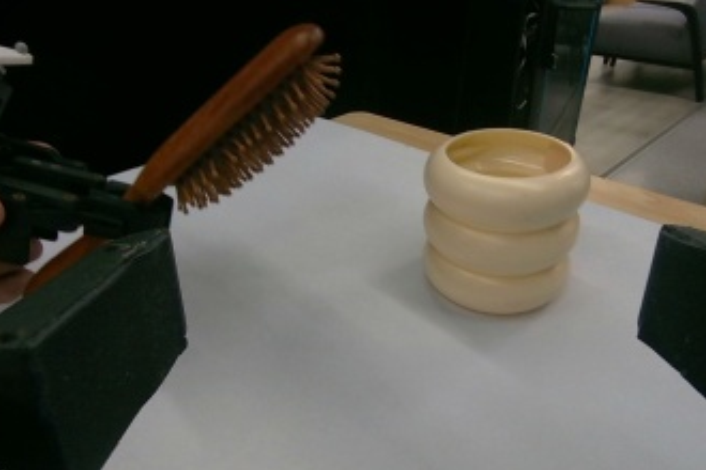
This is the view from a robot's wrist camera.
Prompt: Work out how far the hairbrush @ <236, 118> is from the ribbed cup @ <501, 216>. In centimeters, please.
Response: It's about 15.4 cm.

Prompt: Quick one: is the ribbed cup @ <501, 216> under 20 cm wide? Reply YES or NO.
Response: YES

